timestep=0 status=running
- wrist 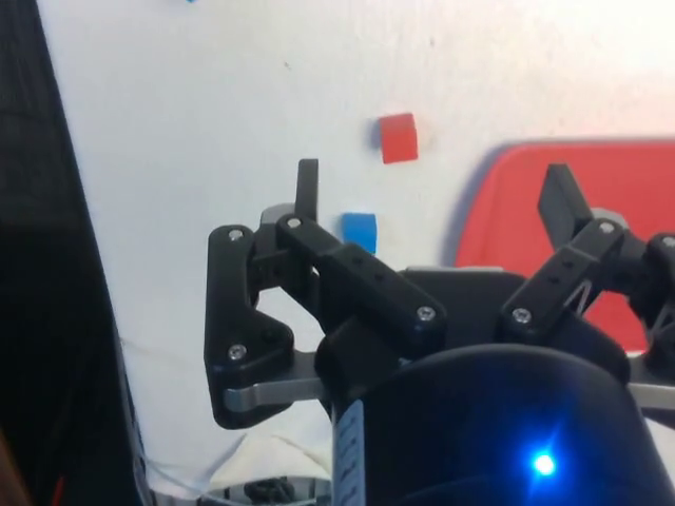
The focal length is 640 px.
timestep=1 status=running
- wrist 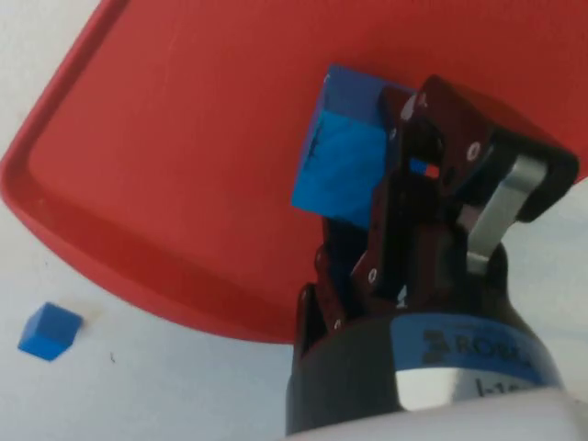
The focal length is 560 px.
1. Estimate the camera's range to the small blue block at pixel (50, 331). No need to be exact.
about 41 centimeters
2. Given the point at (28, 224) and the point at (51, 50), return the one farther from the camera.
the point at (28, 224)
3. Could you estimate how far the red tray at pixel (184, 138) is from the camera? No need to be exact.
about 31 centimeters
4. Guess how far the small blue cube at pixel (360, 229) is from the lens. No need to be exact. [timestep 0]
about 58 centimeters
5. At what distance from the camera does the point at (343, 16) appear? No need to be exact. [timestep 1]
about 27 centimeters
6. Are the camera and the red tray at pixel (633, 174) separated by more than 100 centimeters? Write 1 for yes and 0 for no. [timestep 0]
0
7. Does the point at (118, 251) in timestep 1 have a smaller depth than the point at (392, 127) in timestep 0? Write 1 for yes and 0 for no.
1
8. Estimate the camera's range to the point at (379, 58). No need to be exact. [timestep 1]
about 28 centimeters
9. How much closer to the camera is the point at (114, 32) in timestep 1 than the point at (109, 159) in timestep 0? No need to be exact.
29 centimeters
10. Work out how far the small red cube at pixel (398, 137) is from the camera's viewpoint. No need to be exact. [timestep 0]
about 52 centimeters
